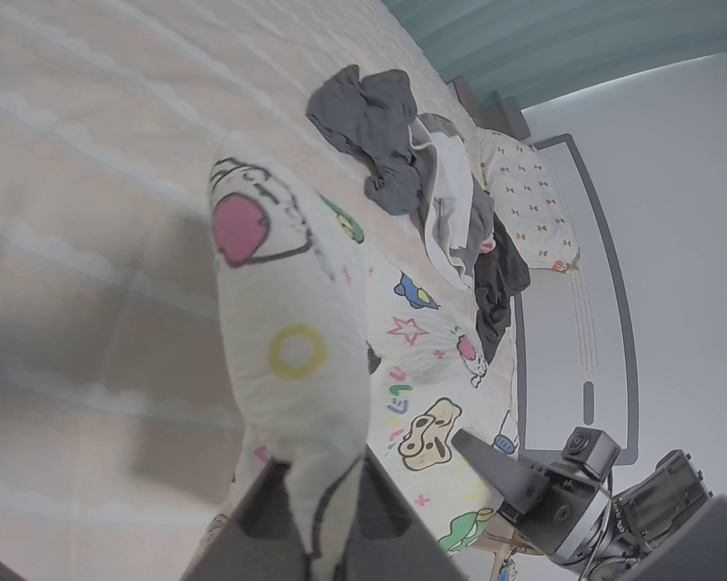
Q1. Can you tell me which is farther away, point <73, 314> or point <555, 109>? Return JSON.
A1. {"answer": "point <555, 109>"}

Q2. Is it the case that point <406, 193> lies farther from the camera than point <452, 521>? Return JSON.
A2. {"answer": true}

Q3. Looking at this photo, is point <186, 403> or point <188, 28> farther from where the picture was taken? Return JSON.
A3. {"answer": "point <188, 28>"}

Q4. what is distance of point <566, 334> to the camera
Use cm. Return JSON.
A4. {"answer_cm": 101.9}

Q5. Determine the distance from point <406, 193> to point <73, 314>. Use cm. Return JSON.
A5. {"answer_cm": 41.1}

